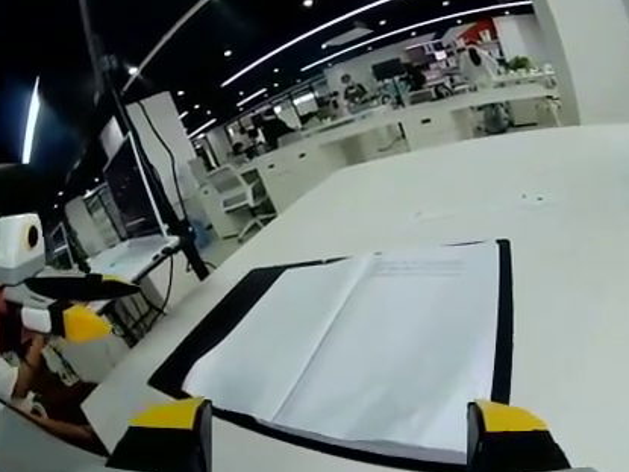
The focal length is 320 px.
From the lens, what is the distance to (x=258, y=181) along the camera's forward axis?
3.42m

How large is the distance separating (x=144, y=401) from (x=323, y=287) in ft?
1.06

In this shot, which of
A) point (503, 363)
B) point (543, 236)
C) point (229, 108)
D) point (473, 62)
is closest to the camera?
point (503, 363)

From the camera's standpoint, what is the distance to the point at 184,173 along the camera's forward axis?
3.87m

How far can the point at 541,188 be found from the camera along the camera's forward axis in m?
0.47

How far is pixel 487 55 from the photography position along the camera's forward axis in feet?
11.18

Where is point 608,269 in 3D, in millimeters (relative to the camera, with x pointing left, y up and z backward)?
(-323, -27, -242)

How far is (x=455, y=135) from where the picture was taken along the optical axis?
214.3cm

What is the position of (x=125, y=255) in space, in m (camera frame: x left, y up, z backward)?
(0.513, -0.041, -0.759)

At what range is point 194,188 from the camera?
3.85m

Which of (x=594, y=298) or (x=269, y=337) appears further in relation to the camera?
(x=269, y=337)

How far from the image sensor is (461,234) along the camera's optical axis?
44.7 centimetres

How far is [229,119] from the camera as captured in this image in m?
5.63

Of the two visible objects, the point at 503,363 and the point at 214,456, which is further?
the point at 214,456

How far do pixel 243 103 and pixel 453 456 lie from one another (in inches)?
248.48

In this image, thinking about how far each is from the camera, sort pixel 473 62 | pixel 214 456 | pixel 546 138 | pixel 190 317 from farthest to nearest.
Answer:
pixel 473 62 > pixel 546 138 > pixel 190 317 > pixel 214 456

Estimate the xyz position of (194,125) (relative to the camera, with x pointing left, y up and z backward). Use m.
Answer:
(2.217, 2.079, -5.418)

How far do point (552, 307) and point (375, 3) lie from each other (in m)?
5.47

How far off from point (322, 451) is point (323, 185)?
3.161ft

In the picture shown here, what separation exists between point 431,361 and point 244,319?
1.022 feet

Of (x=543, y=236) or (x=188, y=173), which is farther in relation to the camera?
(x=188, y=173)

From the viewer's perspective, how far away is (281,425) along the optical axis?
254 mm

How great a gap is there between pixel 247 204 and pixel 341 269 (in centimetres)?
302.7
